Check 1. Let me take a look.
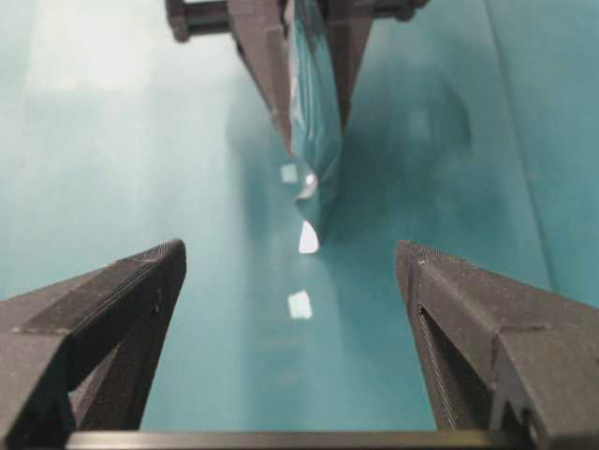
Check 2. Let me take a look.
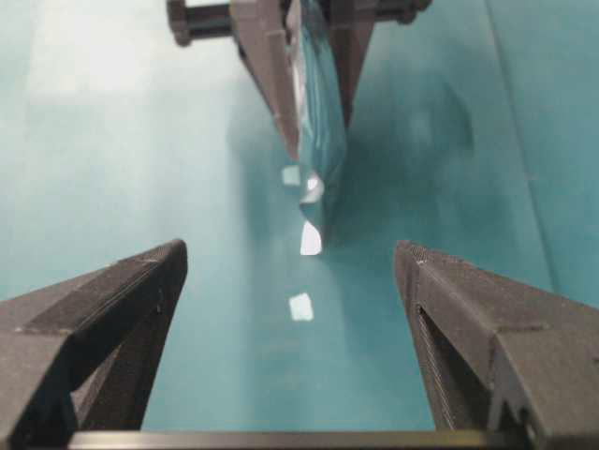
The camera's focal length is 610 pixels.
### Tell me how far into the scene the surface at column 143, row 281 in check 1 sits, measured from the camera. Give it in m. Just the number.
0.117

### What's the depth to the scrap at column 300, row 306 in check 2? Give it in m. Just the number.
0.229

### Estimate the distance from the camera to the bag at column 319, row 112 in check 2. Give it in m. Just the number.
0.143

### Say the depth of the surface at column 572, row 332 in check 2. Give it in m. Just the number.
0.087

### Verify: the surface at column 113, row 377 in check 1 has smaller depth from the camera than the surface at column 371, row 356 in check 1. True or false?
True

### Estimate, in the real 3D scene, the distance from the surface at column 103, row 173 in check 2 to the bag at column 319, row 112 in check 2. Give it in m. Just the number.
0.136

